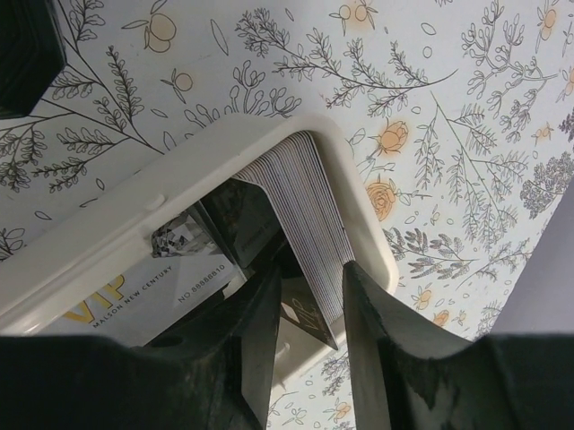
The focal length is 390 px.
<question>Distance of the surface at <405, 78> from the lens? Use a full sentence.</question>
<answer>Measured from the camera, the surface at <405, 78> is 0.203 meters away.</answer>
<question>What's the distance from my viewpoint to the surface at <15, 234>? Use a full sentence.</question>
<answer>In this image, the depth of the surface at <15, 234> is roughly 0.153 meters.</answer>
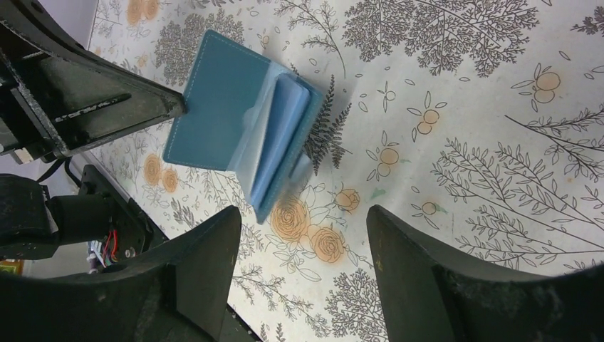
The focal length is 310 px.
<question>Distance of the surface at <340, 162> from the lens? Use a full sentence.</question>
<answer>Measured from the camera, the surface at <340, 162> is 0.233 meters away.</answer>
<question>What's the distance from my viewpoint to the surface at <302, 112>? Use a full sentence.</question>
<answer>In this image, the depth of the surface at <302, 112> is roughly 0.203 meters.</answer>
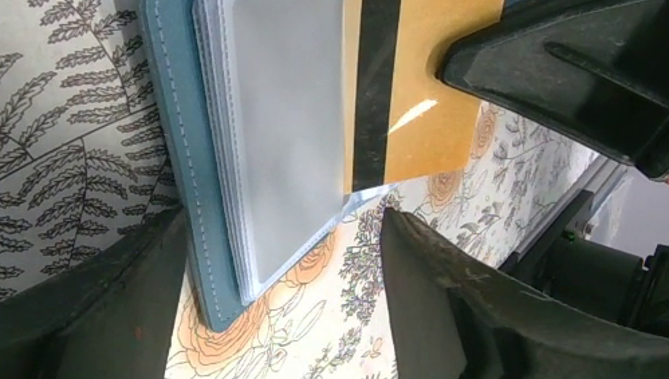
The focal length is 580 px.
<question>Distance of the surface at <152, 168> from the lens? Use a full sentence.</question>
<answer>Measured from the camera, the surface at <152, 168> is 0.139 meters away.</answer>
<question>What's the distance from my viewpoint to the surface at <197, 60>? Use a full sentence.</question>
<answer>In this image, the depth of the surface at <197, 60> is roughly 0.130 meters.</answer>
